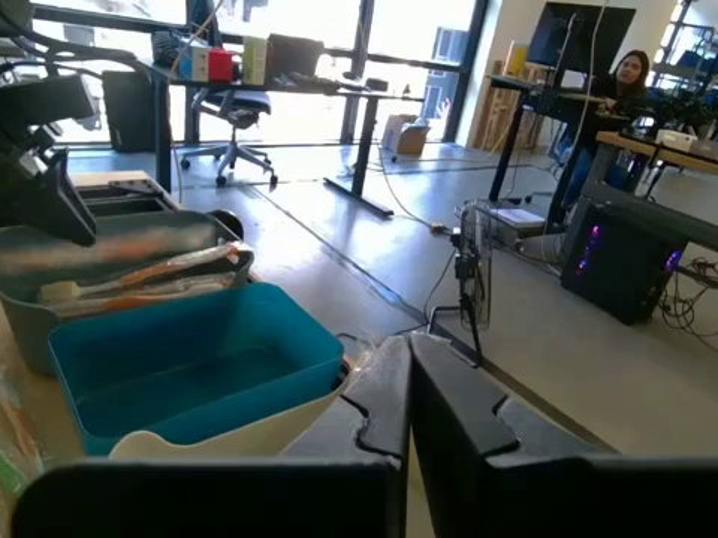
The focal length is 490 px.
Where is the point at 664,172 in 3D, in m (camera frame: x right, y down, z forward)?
(1.981, -0.625, 3.075)

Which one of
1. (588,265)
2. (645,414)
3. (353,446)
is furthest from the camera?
(588,265)

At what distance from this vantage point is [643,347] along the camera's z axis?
7.517ft

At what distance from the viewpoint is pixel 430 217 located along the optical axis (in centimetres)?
336.1

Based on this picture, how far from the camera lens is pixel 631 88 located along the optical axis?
118.37 inches

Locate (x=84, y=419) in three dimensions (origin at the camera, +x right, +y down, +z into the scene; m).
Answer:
(-0.202, 0.110, 0.357)

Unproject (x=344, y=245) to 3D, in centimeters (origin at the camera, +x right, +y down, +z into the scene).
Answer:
(-7.8, -12.9, 271.2)

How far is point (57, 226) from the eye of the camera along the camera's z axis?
401mm

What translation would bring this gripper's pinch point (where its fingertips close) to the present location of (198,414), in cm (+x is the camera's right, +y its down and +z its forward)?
(-10.9, 6.9, 18.3)

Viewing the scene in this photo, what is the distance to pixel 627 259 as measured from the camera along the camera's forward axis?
2.446 metres

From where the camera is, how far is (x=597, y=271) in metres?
2.578

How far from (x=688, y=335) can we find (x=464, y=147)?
11.521 feet

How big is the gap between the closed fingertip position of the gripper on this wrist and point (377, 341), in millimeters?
1863

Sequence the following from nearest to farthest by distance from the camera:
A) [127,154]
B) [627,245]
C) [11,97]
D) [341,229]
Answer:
[11,97]
[627,245]
[341,229]
[127,154]

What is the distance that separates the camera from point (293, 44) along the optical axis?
8.067 ft

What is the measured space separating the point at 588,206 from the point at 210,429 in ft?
8.821

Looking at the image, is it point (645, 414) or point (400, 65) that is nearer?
point (645, 414)

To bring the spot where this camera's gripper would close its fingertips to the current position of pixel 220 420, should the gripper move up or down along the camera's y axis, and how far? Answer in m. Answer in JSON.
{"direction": "down", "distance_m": 0.075}

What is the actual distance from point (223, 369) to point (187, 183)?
2986 millimetres

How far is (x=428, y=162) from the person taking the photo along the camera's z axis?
4759 millimetres

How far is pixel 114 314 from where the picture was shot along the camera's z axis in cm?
36.8

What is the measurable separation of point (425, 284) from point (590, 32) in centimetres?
165.3

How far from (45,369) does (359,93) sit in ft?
8.159

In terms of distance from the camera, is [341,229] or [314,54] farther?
[341,229]

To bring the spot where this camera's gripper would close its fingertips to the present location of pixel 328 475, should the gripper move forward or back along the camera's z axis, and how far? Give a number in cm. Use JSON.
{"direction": "back", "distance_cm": 7.4}

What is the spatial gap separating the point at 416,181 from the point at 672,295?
6.988 feet

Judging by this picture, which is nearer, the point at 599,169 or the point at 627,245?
the point at 627,245
